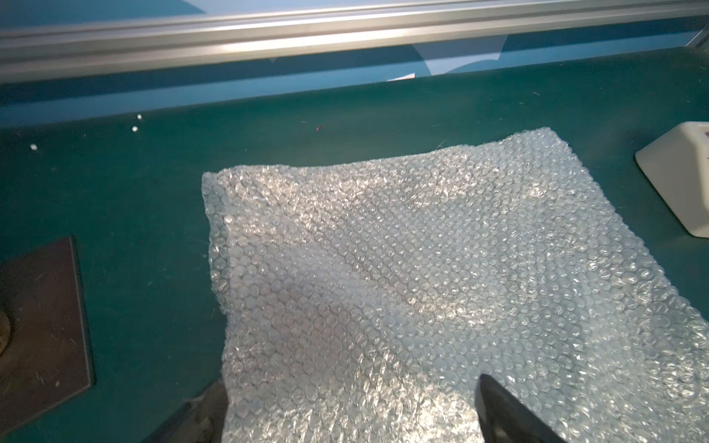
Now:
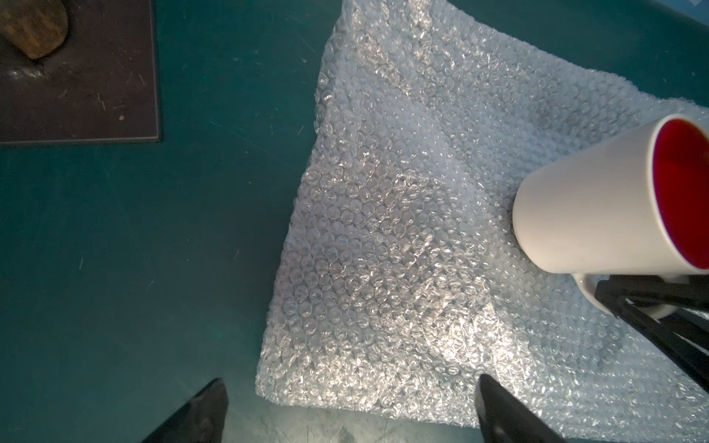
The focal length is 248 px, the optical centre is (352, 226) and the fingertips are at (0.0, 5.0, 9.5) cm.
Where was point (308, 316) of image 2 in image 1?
out of view
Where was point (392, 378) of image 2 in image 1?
out of view
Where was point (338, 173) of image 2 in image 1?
[250, 340]
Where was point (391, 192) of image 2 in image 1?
[302, 332]
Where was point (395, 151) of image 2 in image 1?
[295, 294]
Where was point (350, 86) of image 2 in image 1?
[240, 266]
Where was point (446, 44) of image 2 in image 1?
[310, 194]
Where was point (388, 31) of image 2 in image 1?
[258, 212]
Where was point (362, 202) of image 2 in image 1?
[281, 353]
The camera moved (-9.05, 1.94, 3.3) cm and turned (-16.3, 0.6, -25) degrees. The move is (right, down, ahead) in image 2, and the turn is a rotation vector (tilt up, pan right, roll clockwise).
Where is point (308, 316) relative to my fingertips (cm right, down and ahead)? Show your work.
Match in image 1: out of view, so can't triangulate
Depth ≈ 15.3 cm
Right of the camera ≈ -2.7 cm
Down from the camera ≈ 5.2 cm
Offset = (right, down, depth) - fingertips = (-2.7, 5.2, 15.3) - (0.0, 5.0, 9.5) = (-2.7, 0.2, 5.8) cm
Would closing now pinch that exact spot? no
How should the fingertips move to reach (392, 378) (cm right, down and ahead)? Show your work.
Match in image 1: out of view, so can't triangulate
Depth ≈ 16.2 cm
Right of the camera ≈ 2.7 cm
Down from the camera ≈ 9.3 cm
Offset = (right, down, depth) - fingertips = (2.7, 9.3, 16.2) - (0.0, 5.0, 9.5) = (2.7, 4.3, 6.7) cm
Would closing now pinch that exact spot? no
